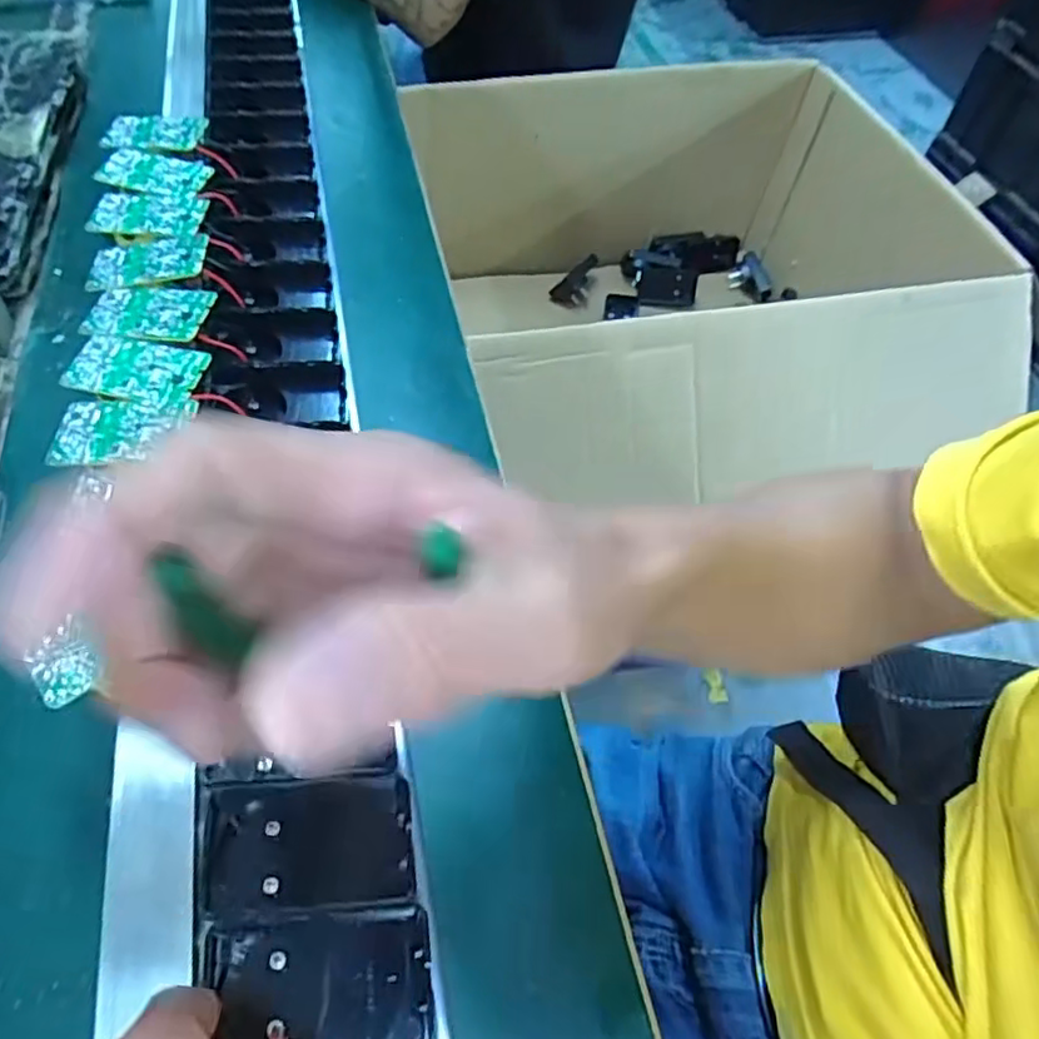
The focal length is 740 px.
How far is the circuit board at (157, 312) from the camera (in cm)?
38.1
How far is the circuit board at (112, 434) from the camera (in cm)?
33.8
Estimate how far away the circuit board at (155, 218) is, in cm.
43.2
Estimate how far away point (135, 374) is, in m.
0.356
